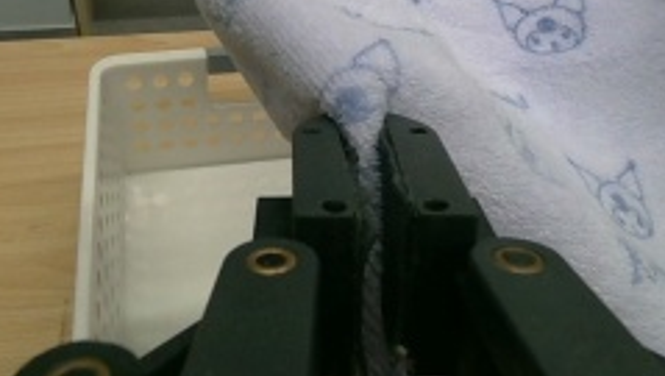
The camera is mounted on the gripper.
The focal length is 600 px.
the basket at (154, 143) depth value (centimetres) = 37
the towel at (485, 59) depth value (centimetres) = 18
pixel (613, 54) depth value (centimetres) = 18
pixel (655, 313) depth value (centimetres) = 12
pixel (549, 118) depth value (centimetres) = 17
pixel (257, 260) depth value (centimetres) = 7
